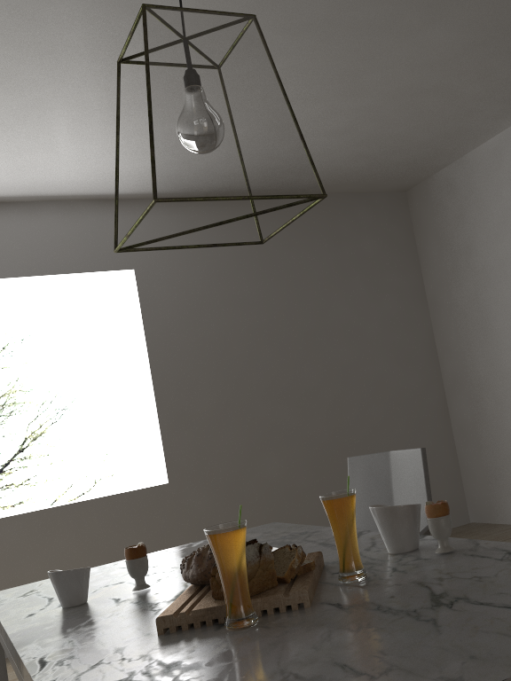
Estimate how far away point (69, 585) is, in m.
1.734
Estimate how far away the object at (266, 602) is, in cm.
149.7
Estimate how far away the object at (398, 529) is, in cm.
170.4
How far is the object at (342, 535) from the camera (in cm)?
146.9
